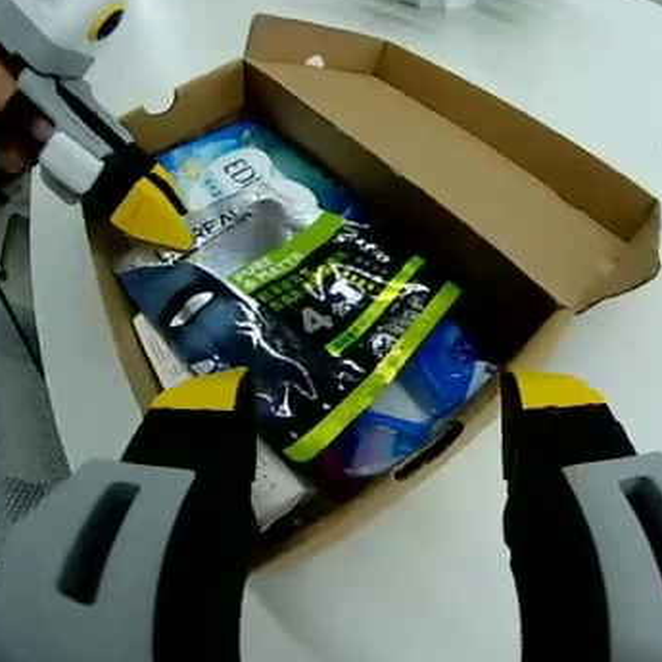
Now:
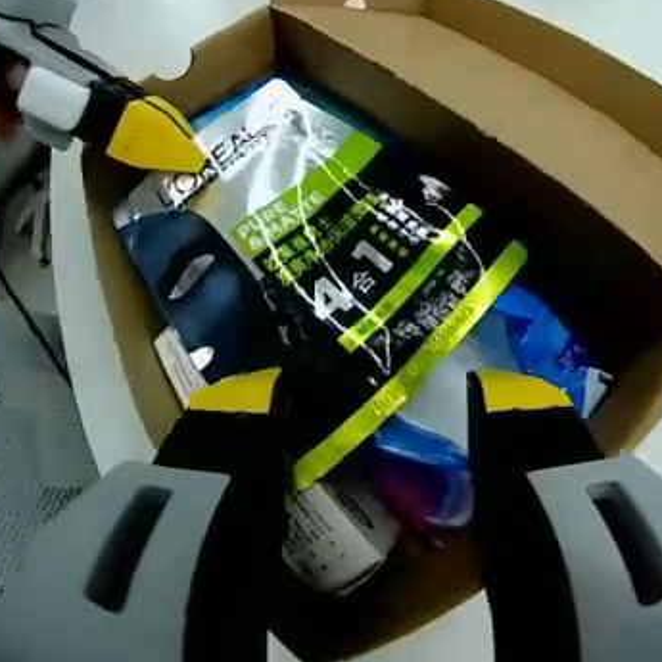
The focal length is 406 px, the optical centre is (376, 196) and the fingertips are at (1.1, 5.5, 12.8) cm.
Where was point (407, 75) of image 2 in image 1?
[354, 133]
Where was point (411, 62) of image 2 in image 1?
[359, 119]
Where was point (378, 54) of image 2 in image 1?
[331, 111]
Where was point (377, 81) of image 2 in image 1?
[330, 135]
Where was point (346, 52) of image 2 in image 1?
[304, 108]
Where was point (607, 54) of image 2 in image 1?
[530, 117]
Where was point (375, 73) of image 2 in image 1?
[328, 128]
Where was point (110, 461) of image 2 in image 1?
[80, 460]
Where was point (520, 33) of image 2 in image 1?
[458, 96]
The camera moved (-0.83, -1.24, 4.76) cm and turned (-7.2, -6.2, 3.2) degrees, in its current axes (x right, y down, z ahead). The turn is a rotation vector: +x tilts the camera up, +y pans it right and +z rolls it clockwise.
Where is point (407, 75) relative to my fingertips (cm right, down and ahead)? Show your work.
Same point in image 1: (354, 133)
Lens distortion: too large to triangulate
Estimated depth ≈ 17.4 cm
Right of the camera ≈ 1.4 cm
Down from the camera ≈ -5.4 cm
Offset = (right, down, depth) - fingertips = (1.4, -5.4, 17.4) - (1.1, 5.5, 12.8) = (0.3, -10.9, 4.6) cm
If I closed now, would that point be between the fingertips? no
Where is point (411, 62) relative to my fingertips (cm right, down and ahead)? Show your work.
Same point in image 1: (359, 119)
Lens distortion: too large to triangulate
Estimated depth ≈ 19.7 cm
Right of the camera ≈ 1.8 cm
Down from the camera ≈ -6.8 cm
Offset = (right, down, depth) - fingertips = (1.8, -6.8, 19.7) - (1.1, 5.5, 12.8) = (0.7, -12.3, 6.9) cm
If I closed now, would that point be between the fingertips? no
